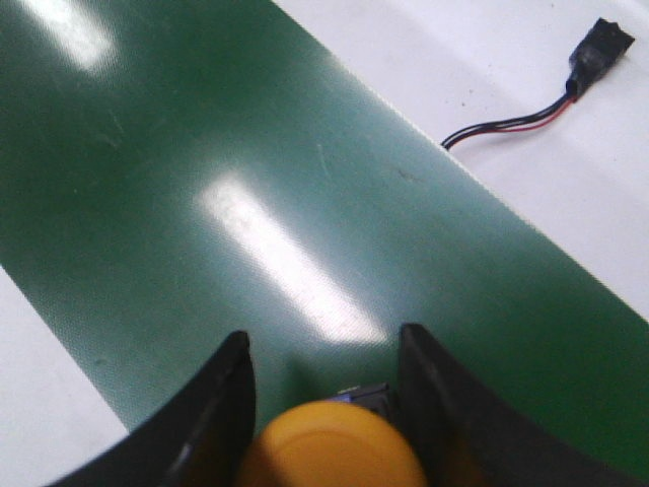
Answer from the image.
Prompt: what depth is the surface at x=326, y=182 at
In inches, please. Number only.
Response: 7.2

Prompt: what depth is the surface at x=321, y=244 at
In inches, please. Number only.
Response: 7.0

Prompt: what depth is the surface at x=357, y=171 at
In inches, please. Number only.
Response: 7.1

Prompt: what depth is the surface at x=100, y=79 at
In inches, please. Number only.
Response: 8.0

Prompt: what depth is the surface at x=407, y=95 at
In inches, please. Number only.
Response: 10.5

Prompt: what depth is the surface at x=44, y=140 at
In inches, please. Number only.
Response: 7.8

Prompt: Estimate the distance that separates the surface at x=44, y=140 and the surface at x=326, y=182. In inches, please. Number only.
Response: 4.5

